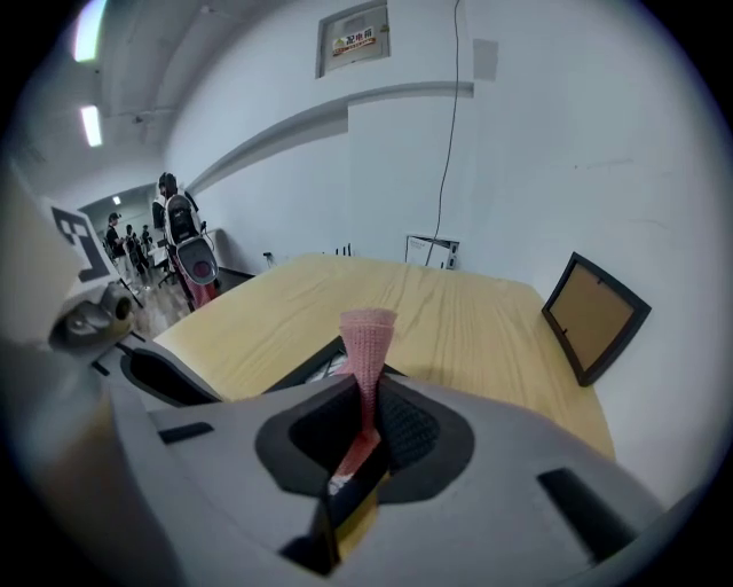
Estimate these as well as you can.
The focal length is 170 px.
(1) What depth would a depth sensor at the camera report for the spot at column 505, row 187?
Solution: 587 millimetres
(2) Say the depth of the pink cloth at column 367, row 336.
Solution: 99 millimetres
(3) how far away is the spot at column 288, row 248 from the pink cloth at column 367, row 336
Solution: 1643 millimetres
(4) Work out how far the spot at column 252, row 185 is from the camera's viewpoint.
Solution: 1336 millimetres
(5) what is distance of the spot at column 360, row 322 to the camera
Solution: 103 millimetres
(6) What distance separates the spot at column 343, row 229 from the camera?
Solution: 1188 millimetres
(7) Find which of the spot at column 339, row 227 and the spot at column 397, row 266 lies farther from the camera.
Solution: the spot at column 339, row 227
